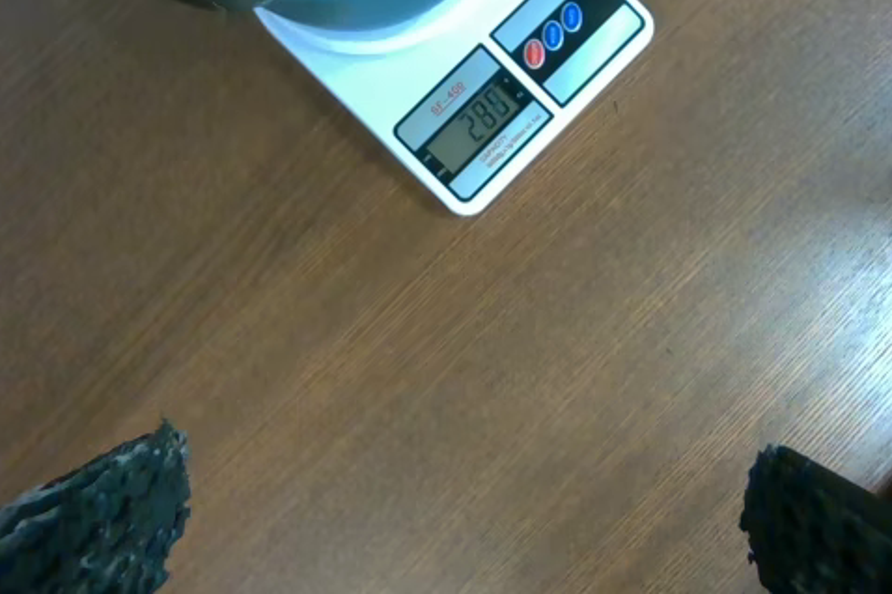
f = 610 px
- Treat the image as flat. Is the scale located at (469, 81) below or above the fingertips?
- Above
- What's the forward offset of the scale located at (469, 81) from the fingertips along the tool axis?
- 10.3 inches
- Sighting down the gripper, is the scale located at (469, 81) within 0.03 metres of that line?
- Yes
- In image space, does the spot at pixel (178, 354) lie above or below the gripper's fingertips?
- Above
